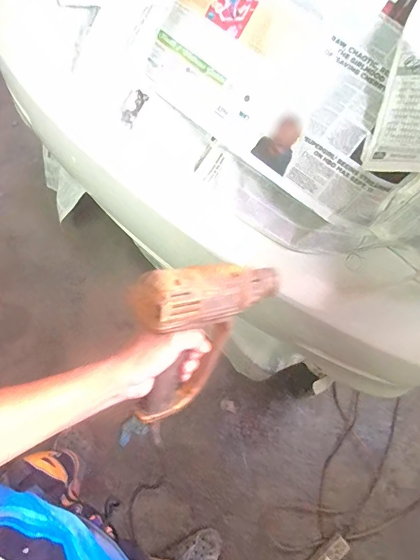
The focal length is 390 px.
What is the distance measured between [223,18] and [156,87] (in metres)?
0.192

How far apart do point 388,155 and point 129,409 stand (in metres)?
1.028

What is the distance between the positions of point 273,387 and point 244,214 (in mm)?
760

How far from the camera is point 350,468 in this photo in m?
1.282

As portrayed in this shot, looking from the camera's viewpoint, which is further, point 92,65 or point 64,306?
point 64,306

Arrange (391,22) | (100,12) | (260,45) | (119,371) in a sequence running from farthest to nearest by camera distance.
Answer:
(100,12) → (260,45) → (391,22) → (119,371)

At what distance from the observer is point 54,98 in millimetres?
1007

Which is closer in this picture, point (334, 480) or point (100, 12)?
point (100, 12)

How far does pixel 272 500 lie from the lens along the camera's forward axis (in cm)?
125.4

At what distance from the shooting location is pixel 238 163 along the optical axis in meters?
0.816

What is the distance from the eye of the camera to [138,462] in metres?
1.237

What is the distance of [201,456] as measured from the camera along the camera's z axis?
1289 mm

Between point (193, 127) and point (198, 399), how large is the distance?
2.869ft

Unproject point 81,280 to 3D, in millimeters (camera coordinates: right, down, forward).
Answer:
(-465, 3, 1412)

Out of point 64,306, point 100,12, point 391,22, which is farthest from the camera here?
point 64,306

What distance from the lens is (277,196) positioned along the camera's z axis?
0.806 metres

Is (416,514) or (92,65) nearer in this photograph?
(92,65)

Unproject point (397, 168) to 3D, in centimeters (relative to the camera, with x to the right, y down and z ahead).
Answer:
(31.6, -18.7, 65.9)

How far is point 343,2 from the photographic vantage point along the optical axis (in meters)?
0.682

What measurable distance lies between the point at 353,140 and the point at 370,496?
1123 millimetres

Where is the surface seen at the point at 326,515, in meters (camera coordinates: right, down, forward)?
(0.362, 0.729, 1.210)

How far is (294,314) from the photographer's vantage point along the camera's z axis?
1.066m

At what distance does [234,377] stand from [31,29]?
1149 millimetres
